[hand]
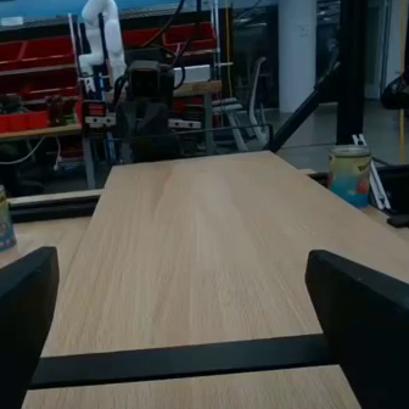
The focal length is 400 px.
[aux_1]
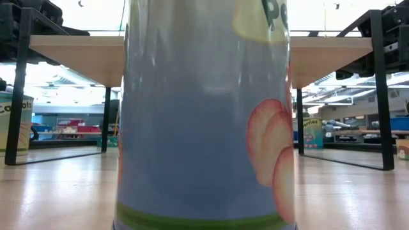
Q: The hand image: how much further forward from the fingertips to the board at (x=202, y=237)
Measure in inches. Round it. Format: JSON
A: {"value_in": 6}
